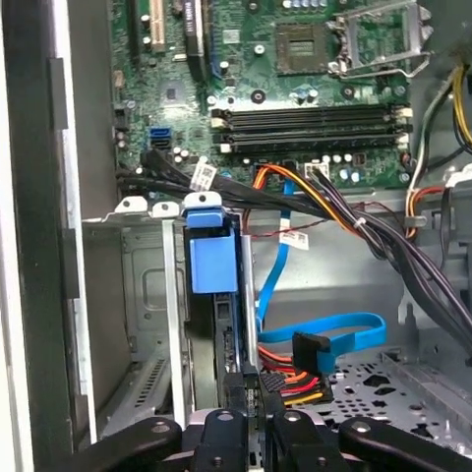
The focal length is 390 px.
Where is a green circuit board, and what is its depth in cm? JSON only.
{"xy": [157, 92], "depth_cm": 32.4}
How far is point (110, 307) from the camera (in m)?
0.286
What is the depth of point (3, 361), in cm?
35.0
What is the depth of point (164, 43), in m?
0.314
